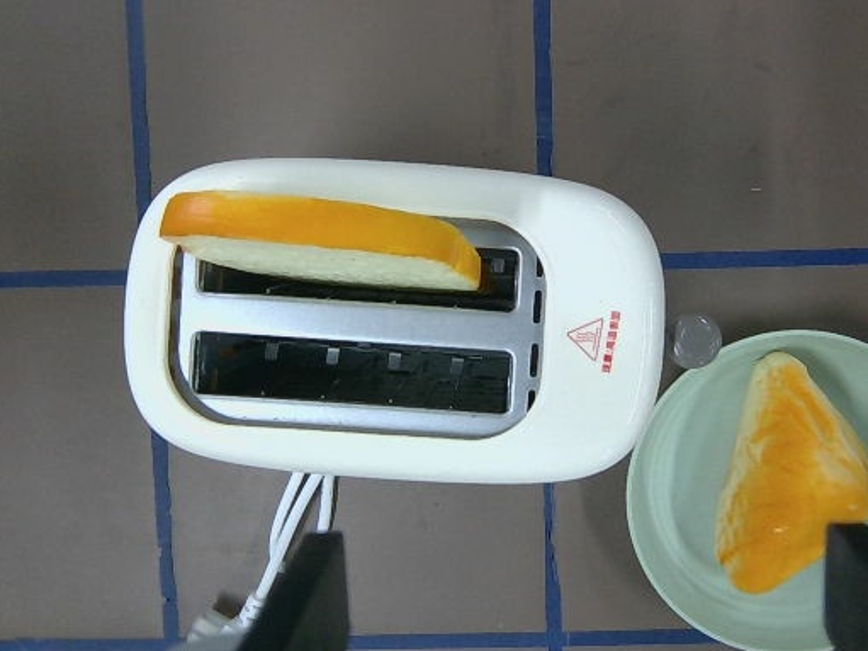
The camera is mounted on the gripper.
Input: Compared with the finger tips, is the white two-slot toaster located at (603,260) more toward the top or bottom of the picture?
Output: The white two-slot toaster located at (603,260) is nearer the top of the picture than the finger tips.
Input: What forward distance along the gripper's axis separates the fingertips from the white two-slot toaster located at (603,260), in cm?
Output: 16.3 centimetres along the approach axis.
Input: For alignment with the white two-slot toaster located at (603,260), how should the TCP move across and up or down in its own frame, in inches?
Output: It's 0.8 inches to the right and 1.5 inches up in the gripper's frame.
